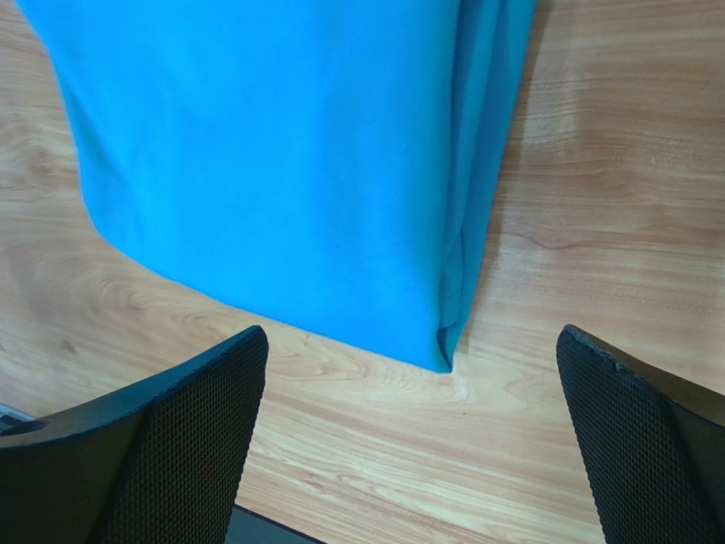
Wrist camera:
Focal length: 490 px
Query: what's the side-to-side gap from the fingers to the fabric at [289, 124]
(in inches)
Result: I'd say 1.9in left.
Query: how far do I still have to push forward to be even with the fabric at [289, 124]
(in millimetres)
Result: Approx. 84mm.
